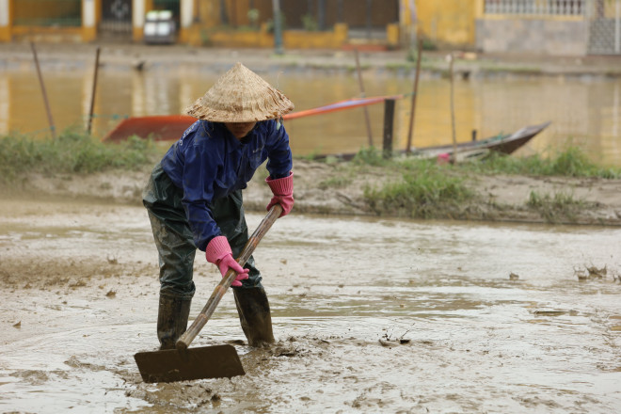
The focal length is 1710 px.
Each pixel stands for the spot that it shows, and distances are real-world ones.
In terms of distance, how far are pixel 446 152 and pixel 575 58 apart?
1211 inches

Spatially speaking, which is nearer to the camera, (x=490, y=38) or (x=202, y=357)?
(x=202, y=357)

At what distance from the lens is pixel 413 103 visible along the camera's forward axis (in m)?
18.1

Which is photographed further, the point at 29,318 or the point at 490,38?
the point at 490,38

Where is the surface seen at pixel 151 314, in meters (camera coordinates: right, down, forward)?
(-0.86, 0.58, 9.30)

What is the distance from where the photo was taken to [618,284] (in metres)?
10.3

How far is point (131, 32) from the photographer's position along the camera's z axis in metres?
59.3

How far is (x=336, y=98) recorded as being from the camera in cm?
3478

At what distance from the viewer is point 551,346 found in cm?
827

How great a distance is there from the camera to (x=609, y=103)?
112ft

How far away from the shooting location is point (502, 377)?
295 inches

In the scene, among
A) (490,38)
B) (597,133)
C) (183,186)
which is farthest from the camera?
(490,38)

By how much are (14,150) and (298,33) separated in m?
39.7

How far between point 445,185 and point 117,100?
66.6 ft

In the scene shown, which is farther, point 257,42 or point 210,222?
point 257,42

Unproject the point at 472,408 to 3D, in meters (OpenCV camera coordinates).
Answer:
(0.65, 0.81, 6.87)

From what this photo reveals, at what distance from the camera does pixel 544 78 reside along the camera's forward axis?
4284cm

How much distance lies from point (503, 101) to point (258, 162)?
27583 mm

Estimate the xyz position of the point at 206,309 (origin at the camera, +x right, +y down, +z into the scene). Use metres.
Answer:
(-0.42, 0.42, 6.97)

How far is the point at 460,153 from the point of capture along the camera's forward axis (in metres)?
17.4

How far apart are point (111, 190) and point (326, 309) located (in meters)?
6.11

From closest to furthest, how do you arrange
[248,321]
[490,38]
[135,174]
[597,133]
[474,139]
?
[248,321], [135,174], [474,139], [597,133], [490,38]

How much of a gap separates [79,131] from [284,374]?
11720 mm
